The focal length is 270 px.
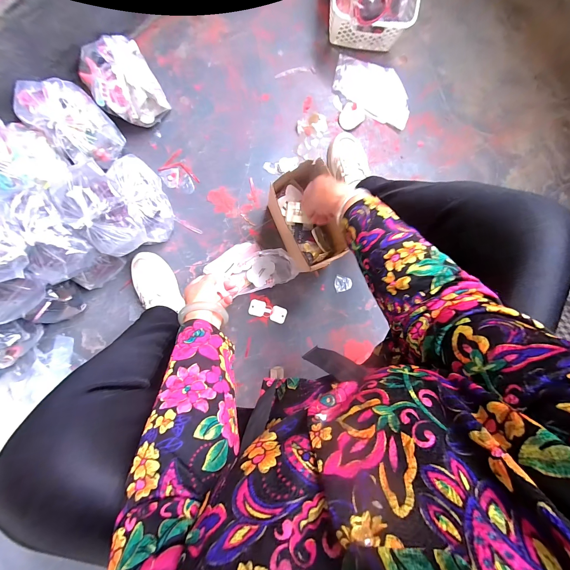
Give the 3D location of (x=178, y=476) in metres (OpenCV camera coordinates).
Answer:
(-0.098, 0.176, 0.246)

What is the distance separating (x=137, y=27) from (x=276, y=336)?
81.1 centimetres

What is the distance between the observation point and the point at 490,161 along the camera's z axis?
0.74m

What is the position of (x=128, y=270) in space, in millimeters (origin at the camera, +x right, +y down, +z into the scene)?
(-389, -35, 664)

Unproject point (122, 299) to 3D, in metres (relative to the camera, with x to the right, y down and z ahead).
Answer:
(-0.415, 0.036, 0.683)

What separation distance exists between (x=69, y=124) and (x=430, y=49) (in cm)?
88.8

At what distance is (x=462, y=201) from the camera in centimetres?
33.1

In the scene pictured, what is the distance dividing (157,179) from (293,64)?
1.472 feet

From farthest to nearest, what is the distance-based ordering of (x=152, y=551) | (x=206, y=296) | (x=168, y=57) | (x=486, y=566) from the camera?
(x=168, y=57)
(x=206, y=296)
(x=152, y=551)
(x=486, y=566)

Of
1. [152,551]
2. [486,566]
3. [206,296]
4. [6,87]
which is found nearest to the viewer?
[486,566]

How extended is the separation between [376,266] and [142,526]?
336 mm

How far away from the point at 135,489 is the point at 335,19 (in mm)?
916

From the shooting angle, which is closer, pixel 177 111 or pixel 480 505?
pixel 480 505

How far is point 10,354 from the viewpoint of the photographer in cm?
56.8

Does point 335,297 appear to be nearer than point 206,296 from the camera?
No

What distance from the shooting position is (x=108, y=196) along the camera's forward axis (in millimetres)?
511

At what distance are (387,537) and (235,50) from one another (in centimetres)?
90.0

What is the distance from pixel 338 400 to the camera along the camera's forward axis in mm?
238

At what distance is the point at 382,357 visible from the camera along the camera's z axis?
0.39 m

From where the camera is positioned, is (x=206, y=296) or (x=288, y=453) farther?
(x=206, y=296)

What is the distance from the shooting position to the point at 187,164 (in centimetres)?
66.7

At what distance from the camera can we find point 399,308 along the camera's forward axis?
0.31m

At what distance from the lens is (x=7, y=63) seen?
0.51m
